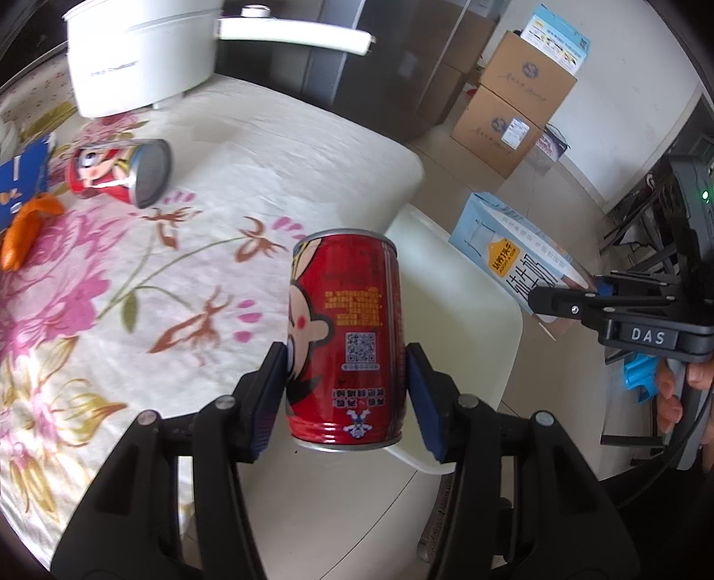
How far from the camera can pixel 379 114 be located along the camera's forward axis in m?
0.529

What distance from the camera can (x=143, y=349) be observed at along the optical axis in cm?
11.4

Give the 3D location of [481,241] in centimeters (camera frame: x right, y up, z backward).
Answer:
(10.1, 2.9, -18.4)

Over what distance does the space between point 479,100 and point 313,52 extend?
0.870 m

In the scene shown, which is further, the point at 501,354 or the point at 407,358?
the point at 501,354

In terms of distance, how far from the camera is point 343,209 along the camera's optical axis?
7.84 inches

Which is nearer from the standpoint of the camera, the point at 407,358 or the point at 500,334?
the point at 407,358

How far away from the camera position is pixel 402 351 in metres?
0.104

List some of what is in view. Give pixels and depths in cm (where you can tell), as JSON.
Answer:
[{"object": "white bin", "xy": [469, 286], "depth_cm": 30.4}, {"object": "blue wrapper", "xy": [22, 179]}, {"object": "white electric pot", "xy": [139, 54]}, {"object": "red drink can", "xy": [346, 339], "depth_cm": 9.4}, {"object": "orange peel", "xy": [27, 223]}]

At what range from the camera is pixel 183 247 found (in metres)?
0.151

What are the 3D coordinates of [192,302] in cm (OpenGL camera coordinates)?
(-8.5, -1.2, -13.6)

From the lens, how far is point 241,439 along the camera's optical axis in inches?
2.50

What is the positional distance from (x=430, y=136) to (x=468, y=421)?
1141 mm

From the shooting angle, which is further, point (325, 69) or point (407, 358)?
point (325, 69)

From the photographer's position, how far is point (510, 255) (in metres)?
0.166

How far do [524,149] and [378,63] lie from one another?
85.8cm

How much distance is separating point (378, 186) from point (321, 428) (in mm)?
195

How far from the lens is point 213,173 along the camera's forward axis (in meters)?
0.189
